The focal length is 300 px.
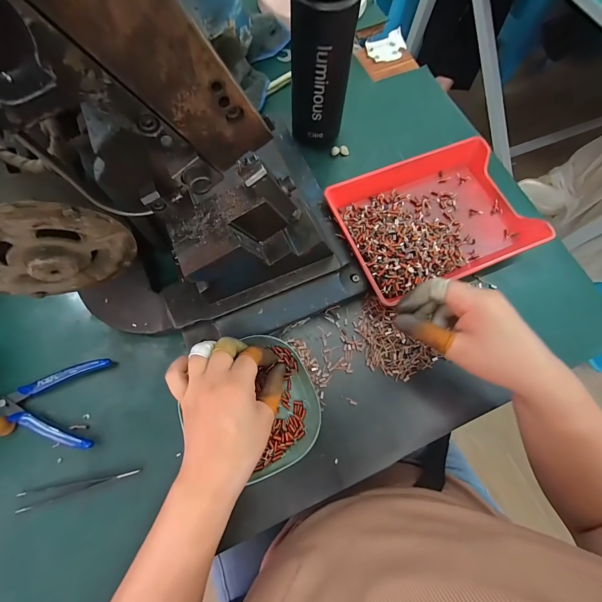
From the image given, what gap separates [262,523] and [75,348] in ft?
0.923

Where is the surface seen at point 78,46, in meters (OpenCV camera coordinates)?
(-0.086, -0.099, 0.115)

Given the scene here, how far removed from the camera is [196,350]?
0.276 meters

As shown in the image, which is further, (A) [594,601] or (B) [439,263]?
(B) [439,263]

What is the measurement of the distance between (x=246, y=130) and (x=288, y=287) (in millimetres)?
182

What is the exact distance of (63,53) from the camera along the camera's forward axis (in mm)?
115

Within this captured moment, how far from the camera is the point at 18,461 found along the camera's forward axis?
0.996 ft

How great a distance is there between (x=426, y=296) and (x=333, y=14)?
302 millimetres

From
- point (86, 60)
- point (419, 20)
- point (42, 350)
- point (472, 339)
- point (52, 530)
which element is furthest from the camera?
point (419, 20)

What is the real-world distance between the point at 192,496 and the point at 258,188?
0.251m

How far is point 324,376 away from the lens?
337 millimetres

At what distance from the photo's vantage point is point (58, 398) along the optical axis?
12.73 inches

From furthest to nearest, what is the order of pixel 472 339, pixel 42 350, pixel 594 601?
pixel 42 350
pixel 472 339
pixel 594 601

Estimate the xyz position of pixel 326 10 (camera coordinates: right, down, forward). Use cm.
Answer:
(2.5, -29.2, 29.9)

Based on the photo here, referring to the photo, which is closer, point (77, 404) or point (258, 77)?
point (77, 404)

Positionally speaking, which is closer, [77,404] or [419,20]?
[77,404]

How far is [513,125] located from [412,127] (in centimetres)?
205.8

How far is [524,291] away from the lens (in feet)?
1.332

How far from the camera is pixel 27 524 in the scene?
0.927 feet

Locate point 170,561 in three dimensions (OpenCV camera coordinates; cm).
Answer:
(-9.6, 19.1, 21.7)

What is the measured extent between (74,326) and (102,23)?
0.339m

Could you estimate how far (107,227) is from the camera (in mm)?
248

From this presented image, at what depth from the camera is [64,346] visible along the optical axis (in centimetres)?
34.4
